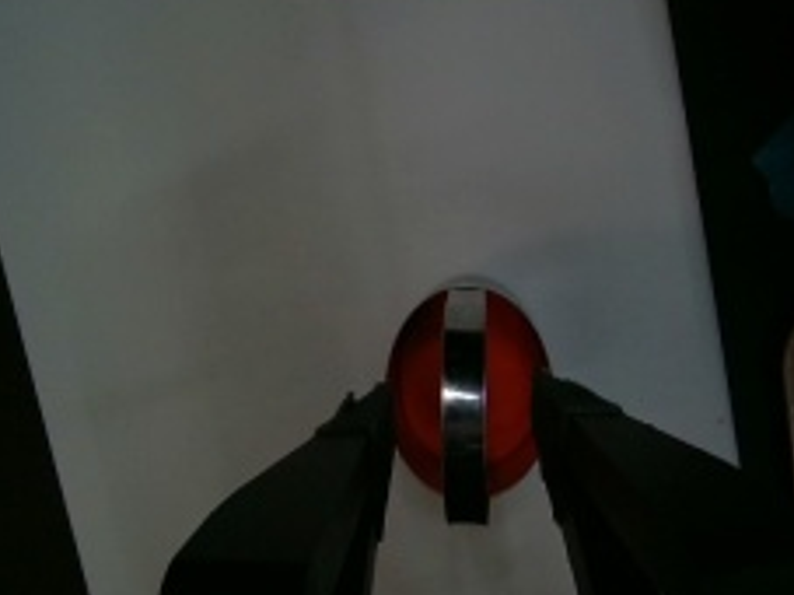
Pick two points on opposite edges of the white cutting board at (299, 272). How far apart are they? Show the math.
Real size: about 24.4 cm
Endpoints: (22, 318), (695, 207)
Size in pixels = sqrt((695 - 22)^2 + (318 - 207)^2) = 682 px
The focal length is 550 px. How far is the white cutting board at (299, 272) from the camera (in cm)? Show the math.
Depth = focal length * real size / size in pixels = 550 * 24.4 / 682 = 19.7 cm
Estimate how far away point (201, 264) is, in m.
0.195
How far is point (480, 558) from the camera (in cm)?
19.9
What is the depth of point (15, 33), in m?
0.191
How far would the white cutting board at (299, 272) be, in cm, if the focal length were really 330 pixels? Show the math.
Depth = focal length * real size / size in pixels = 330 * 24.4 / 682 = 11.8 cm
